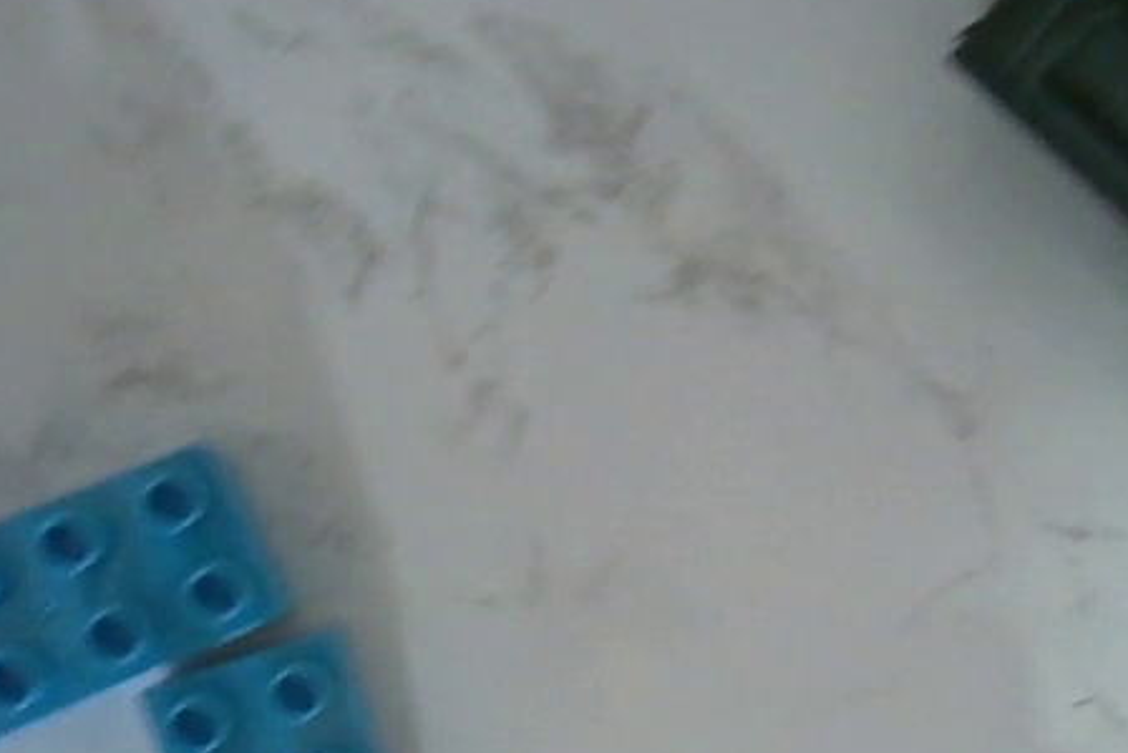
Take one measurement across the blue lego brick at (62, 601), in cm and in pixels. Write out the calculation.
Physical size: about 3.0 cm
Edge pixels: (25, 512), (100, 691)
Apparent size = sqrt((100 - 25)^2 + (691 - 512)^2) = 194 px
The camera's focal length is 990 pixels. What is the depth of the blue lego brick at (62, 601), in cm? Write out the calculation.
Distance from the camera = focal length * physical size / apparent size = 990 * 3.0 / 194 = 15.3 cm
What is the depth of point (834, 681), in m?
0.211
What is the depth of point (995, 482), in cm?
22.2
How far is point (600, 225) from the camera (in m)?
0.198
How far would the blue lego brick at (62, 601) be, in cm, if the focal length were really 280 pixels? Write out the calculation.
Distance from the camera = focal length * physical size / apparent size = 280 * 3.0 / 194 = 4.3 cm
